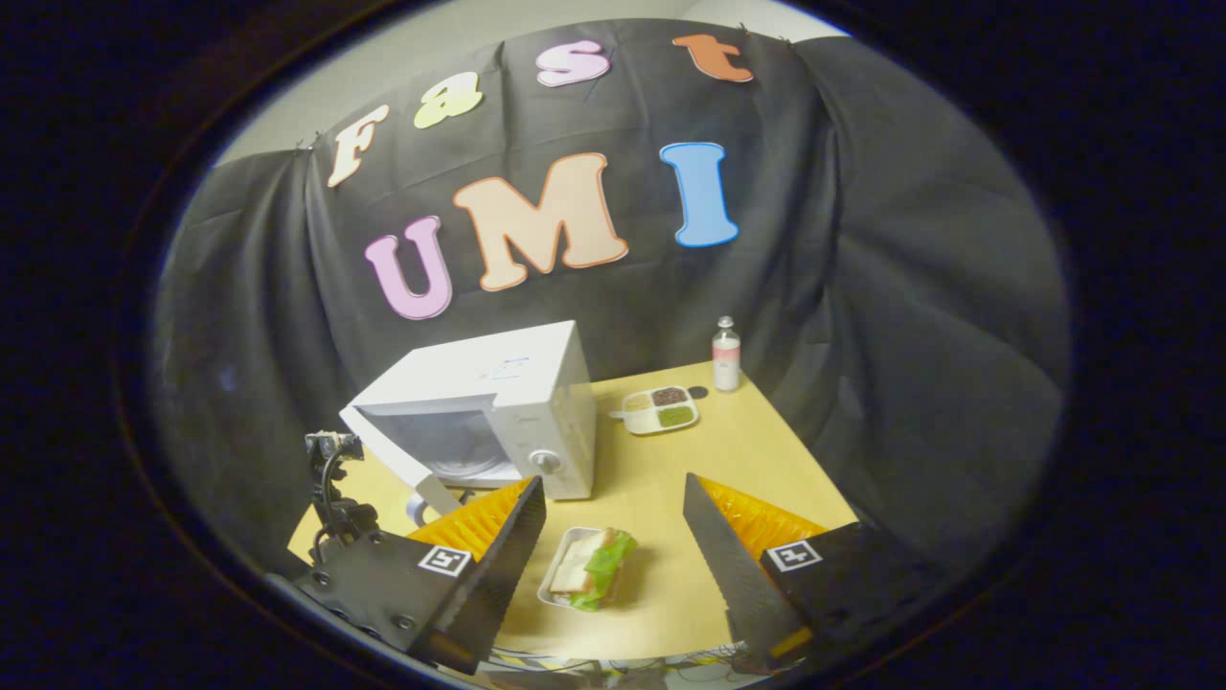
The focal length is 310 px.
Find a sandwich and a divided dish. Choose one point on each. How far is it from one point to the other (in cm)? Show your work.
Sandwich: at (588, 565), depth ≈ 25.2 cm
Divided dish: at (658, 410), depth ≈ 65.2 cm
Difference in the image plane ≈ 16.8 cm
Depth difference = 65.2 - 25.2 = 40.0 cm
Distance = sqrt(difference in the image plane^2 + depth difference^2) = sqrt(16.8^2 + 40.0^2) = 43.4 cm
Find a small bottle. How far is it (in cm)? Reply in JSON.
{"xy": [725, 355], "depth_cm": 63.5}
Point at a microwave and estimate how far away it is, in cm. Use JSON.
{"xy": [497, 413], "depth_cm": 36.5}
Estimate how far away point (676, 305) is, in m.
0.74
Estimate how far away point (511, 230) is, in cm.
62.2
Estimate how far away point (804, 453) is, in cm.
44.7
